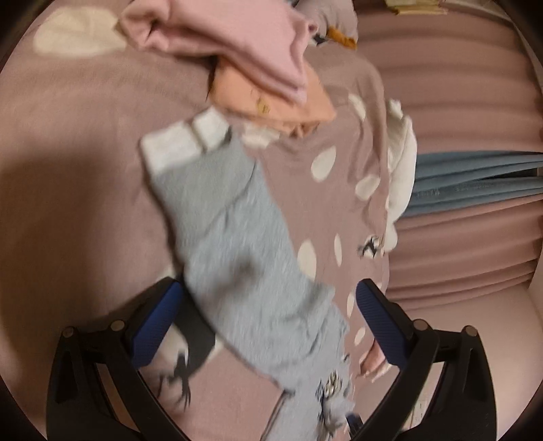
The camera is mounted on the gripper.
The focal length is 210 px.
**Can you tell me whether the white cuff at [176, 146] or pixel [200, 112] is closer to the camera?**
the white cuff at [176, 146]

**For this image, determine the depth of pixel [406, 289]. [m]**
about 1.36 m

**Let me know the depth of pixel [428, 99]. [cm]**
about 80 cm

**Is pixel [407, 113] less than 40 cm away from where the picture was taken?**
no

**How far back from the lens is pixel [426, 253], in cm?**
about 118 cm

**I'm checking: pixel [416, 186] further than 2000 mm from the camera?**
no

